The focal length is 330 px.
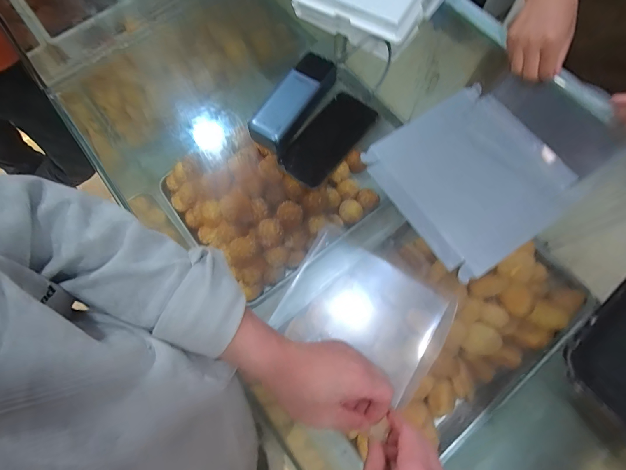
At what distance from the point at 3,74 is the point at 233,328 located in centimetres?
95.3

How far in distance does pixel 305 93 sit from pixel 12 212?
346 millimetres

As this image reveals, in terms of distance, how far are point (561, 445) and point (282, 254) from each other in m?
0.603

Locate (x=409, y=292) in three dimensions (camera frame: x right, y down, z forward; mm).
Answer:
(202, 120, 687)

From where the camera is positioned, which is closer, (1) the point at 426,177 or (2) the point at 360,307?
(1) the point at 426,177

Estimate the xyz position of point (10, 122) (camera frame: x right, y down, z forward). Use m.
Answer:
(-0.818, -0.304, 0.888)

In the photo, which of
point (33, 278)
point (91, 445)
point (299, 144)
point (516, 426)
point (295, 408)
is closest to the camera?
point (91, 445)

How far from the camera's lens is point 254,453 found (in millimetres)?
348

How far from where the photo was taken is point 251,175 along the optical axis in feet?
2.278

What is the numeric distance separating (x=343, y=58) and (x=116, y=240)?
853 mm

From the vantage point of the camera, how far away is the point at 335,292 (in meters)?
0.717

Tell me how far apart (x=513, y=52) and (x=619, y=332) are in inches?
15.41

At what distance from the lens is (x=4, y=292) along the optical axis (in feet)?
0.611

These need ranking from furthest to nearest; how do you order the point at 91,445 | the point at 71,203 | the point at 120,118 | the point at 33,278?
the point at 120,118 > the point at 71,203 > the point at 33,278 > the point at 91,445

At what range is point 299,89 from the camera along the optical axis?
0.448 meters

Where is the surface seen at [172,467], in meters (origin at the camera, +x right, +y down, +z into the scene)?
(-0.098, 0.162, 0.229)

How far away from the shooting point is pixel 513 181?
1.649ft

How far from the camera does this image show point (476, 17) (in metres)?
0.552

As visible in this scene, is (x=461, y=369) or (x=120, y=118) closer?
(x=461, y=369)

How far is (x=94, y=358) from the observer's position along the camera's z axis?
0.225m

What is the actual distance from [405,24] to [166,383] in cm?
55.1

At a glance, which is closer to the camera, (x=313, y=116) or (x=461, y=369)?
(x=313, y=116)

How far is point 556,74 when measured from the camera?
0.476 meters
